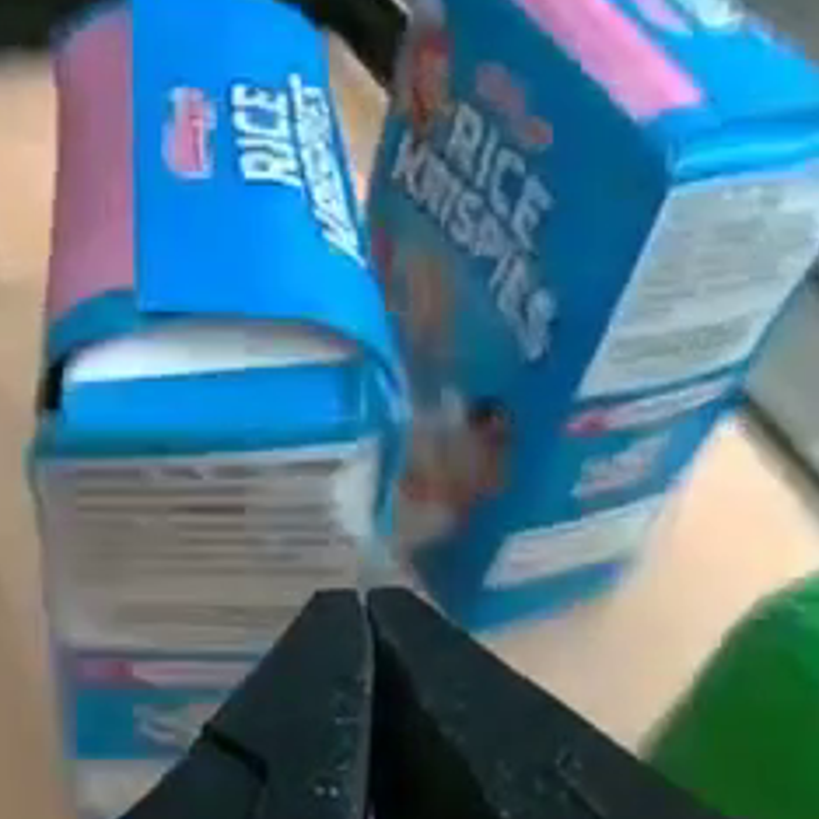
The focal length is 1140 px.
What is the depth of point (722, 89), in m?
0.16
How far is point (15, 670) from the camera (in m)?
0.28
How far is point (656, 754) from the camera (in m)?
0.13
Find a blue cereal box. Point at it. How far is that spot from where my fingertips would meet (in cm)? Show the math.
Where the fingertips would meet: pixel (376, 633), depth ≈ 10.9 cm
Blue cereal box: pixel (621, 155), depth ≈ 16.3 cm
Ahead = object depth - fingertip depth = 16.3 - 10.9 = 5.4 cm
Right of the fingertips ≈ 4.0 cm
Down from the fingertips ≈ -5.9 cm
Distance = √(ahead² + right² + down²) = √(5.4² + 4.0² + (-5.9)²) = 8.9 cm
